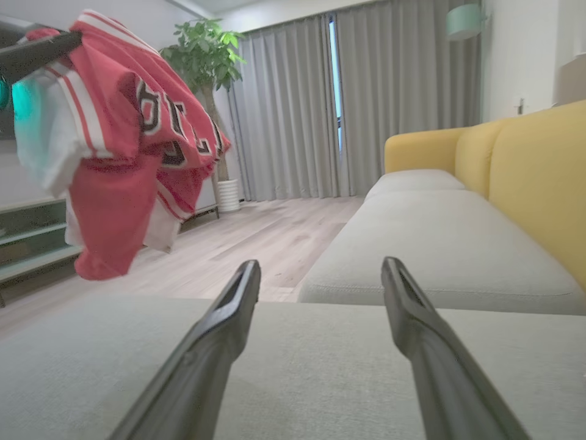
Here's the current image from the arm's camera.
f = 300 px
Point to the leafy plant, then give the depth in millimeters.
(205, 51), 3163 millimetres

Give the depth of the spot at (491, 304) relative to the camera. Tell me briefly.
Measured from the camera, the spot at (491, 304) is 499 millimetres away.

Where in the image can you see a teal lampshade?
(464, 19)

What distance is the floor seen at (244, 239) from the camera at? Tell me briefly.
The z-distance from the camera to the floor seen at (244, 239) is 2395 millimetres.

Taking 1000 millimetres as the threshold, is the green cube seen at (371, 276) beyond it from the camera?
I don't see the green cube anywhere in the frame.

